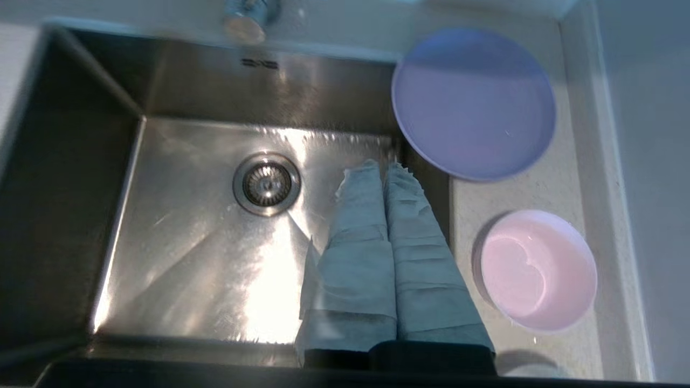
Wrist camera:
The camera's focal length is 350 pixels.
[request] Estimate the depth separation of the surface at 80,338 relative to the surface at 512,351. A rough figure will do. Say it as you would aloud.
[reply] thirteen centimetres
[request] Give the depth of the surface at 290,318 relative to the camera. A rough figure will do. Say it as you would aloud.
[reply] fifty-five centimetres
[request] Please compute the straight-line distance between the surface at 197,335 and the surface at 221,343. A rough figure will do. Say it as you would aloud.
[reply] four centimetres
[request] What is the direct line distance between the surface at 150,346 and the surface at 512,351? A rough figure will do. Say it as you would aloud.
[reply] fifty centimetres
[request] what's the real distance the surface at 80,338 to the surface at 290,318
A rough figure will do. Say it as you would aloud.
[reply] thirty centimetres
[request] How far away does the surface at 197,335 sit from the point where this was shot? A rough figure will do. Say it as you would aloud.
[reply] fifty-three centimetres
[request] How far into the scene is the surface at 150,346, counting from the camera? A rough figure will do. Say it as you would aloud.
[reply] fifty-two centimetres
